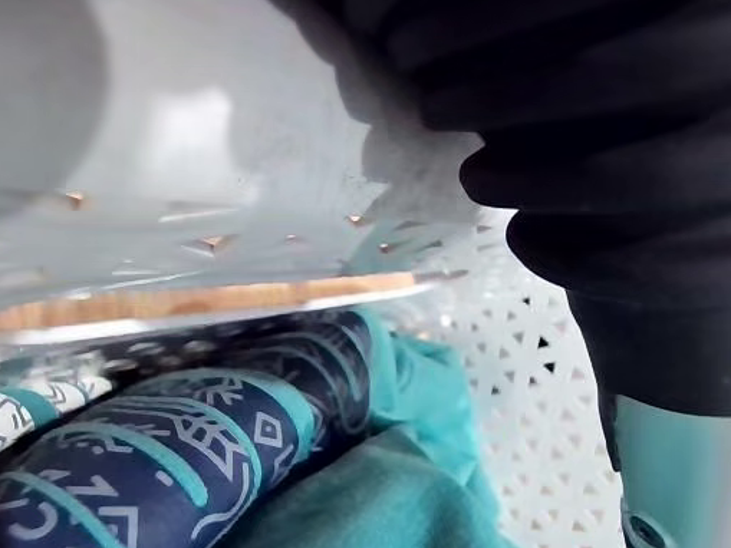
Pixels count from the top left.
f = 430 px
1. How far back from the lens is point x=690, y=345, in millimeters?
about 91 millimeters
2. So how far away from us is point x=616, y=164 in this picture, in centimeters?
about 6.7 centimeters
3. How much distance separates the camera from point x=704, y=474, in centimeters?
about 11.6 centimeters
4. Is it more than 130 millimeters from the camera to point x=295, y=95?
no
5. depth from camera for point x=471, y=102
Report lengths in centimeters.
about 7.0 centimeters
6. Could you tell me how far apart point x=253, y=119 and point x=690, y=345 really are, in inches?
about 3.7 inches
